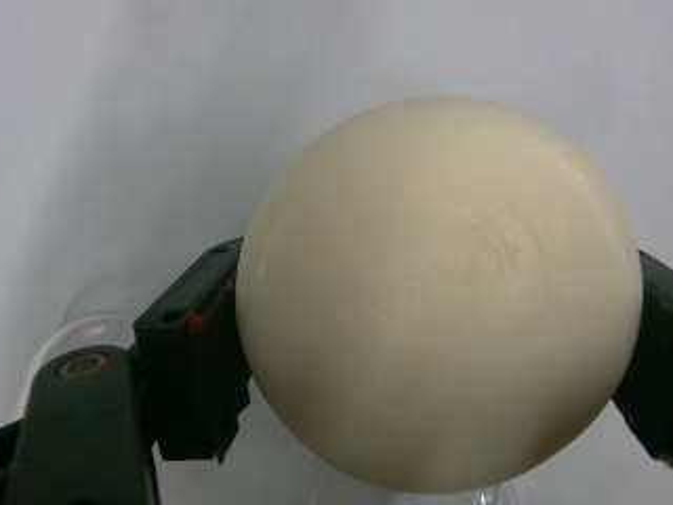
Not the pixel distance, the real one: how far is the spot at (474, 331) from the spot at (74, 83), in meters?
Approximately 0.137 m
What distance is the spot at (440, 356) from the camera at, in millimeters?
Approximately 68 mm
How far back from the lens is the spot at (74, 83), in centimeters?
Approximately 14.2 cm
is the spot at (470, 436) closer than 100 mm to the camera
Yes
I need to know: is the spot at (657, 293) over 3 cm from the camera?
Yes
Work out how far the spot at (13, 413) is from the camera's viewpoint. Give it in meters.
Approximately 0.152 m
